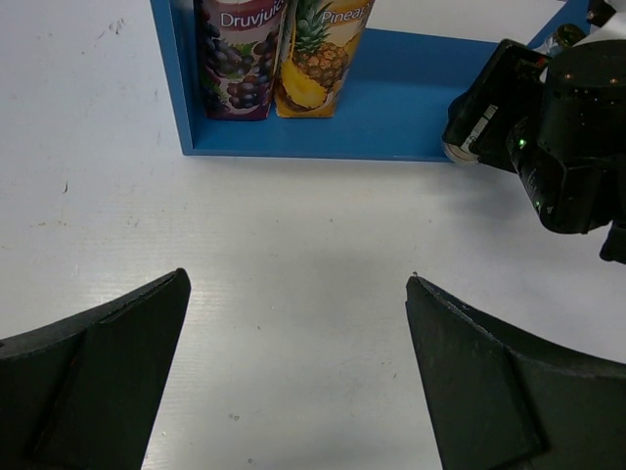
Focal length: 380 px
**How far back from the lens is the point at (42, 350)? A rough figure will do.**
about 7 centimeters

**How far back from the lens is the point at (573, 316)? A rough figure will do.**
about 46 centimeters

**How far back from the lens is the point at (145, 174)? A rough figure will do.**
about 41 centimeters

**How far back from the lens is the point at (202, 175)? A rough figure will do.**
about 42 centimeters

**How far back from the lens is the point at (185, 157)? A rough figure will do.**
about 42 centimeters

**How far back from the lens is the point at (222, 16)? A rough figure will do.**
about 29 centimeters

